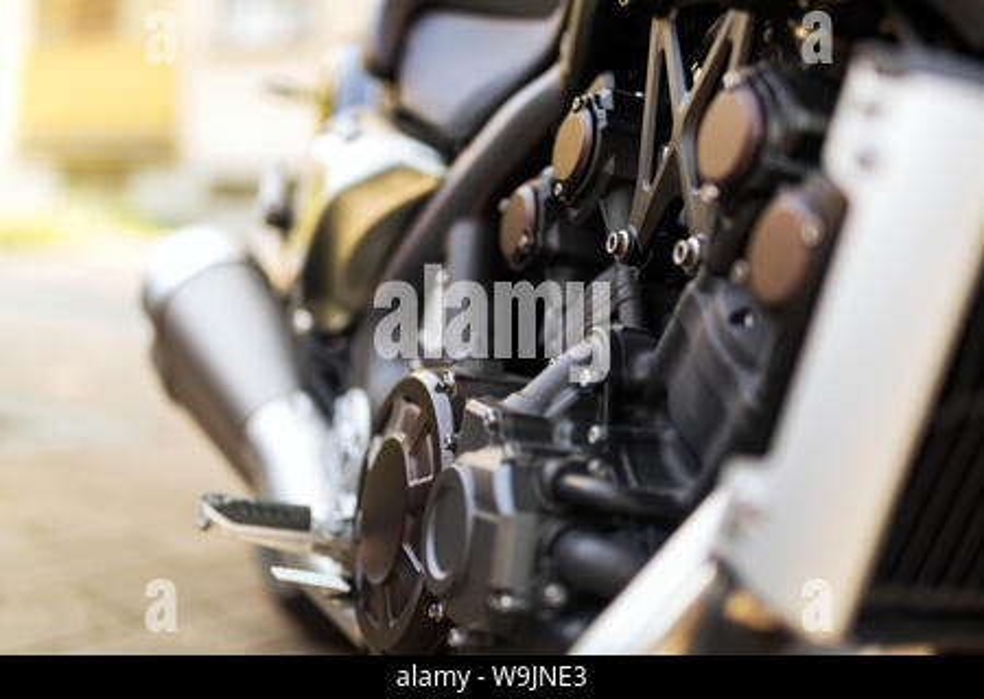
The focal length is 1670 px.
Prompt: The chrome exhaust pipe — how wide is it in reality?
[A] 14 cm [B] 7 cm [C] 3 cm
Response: A

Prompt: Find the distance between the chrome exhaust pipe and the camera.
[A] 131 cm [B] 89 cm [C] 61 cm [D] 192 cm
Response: D

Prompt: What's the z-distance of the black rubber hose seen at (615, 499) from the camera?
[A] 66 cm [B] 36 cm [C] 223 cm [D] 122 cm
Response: D

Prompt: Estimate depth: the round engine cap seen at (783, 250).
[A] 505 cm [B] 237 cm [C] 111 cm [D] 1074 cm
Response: C

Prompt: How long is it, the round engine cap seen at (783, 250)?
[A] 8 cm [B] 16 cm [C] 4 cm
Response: A

